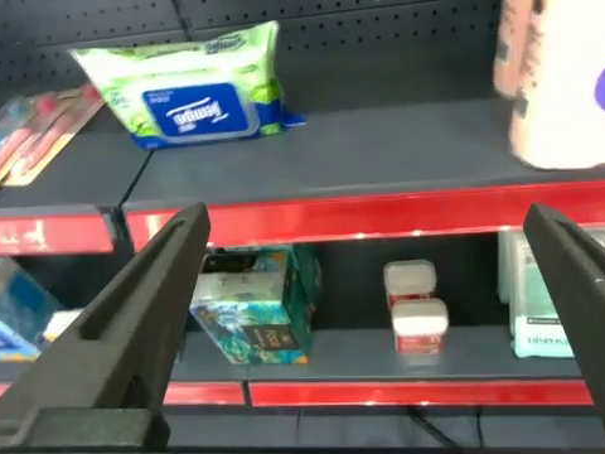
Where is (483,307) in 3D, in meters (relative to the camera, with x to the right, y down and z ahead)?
(0.321, 0.142, 0.700)

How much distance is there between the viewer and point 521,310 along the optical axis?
2.019 ft

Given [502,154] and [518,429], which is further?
[518,429]

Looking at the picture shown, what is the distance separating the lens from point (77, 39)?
0.61 m

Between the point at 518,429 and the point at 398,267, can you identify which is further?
the point at 518,429

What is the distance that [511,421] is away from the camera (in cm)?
90.2

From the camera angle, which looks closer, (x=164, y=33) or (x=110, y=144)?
(x=110, y=144)

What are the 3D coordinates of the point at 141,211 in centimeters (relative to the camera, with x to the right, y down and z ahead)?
(-14.9, -1.4, 40.1)

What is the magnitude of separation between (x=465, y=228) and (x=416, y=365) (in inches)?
14.57

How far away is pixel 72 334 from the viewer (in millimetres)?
85

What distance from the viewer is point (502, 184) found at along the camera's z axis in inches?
13.07

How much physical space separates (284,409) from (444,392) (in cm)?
49.9

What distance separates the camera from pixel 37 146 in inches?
19.74

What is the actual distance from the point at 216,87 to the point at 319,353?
46.7 cm

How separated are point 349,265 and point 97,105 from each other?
48.9cm

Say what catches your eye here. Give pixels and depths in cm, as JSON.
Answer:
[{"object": "wipes pack", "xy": [188, 82], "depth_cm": 40.0}]

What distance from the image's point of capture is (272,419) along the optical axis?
3.255 feet

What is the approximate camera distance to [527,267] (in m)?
0.62
